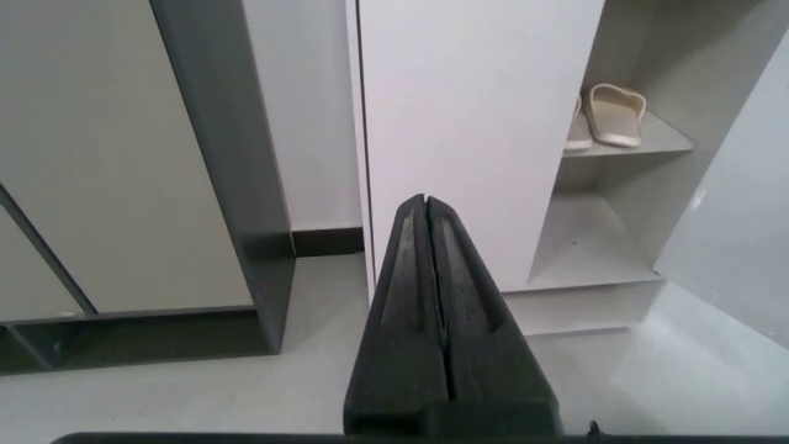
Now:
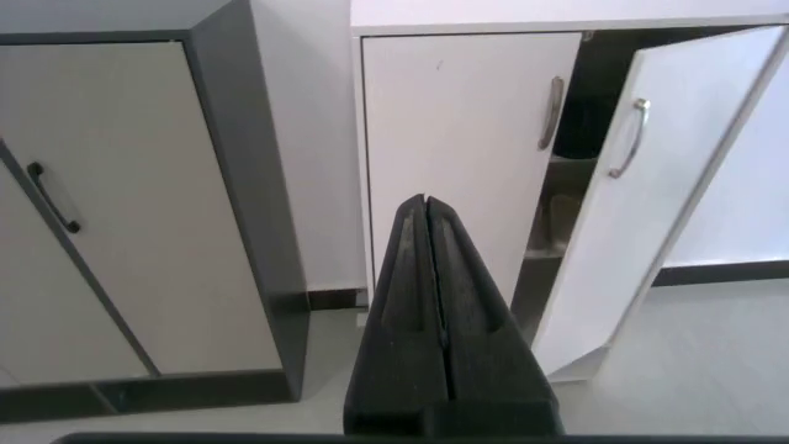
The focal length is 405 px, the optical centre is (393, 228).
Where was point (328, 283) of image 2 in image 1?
[318, 222]
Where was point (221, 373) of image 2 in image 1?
[178, 311]
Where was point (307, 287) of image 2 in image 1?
[291, 227]
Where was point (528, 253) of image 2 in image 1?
[567, 147]
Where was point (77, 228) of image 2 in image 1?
out of view
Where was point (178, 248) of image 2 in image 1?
[99, 111]
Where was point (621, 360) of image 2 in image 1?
[669, 306]
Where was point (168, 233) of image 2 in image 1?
[81, 84]
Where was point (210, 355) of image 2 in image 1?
[161, 286]
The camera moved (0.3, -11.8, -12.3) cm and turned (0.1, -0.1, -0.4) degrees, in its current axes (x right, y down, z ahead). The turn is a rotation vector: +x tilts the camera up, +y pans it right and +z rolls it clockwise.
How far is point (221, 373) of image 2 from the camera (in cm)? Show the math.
In image 1: (178, 311)
Lens distortion: small
With the camera's turn undone = (178, 311) rotated by (-0.1, 0.1, 0.4) degrees = (178, 310)
Parallax in y = 310 − 373 = -63 px
Pixels from centre = 310 − 228 = 82 px
Depth = (focal length × move down − pixels from centre × move ahead) / parallax = (405 × (-11.8) − 82 × (-12.3)) / (-63) = (-4779 − (-1008.6)) / (-63) = -3770.4 / (-63) = 59.8 cm
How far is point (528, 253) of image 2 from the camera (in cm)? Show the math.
In image 1: (567, 147)
Lens distortion: small
With the camera's turn undone = (567, 147) rotated by (-0.1, 0.1, 0.4) degrees = (568, 149)
Parallax in y = 149 − 253 = -104 px
Pixels from centre = 149 − 228 = -79 px
Depth = (focal length × move down − pixels from centre × move ahead) / parallax = (405 × (-11.8) − (-79) × (-12.3)) / (-104) = (-4779 − 971.7) / (-104) = -5750.7 / (-104) = 55.3 cm
